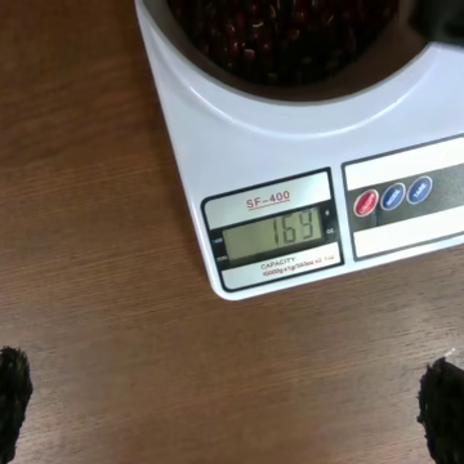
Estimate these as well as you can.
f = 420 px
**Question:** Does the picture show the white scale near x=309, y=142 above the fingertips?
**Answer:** yes

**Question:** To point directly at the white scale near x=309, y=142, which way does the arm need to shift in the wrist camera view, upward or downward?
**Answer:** up

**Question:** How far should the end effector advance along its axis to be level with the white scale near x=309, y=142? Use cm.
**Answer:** 13.5

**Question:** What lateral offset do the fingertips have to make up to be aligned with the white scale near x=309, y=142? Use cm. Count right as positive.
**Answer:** 3.8

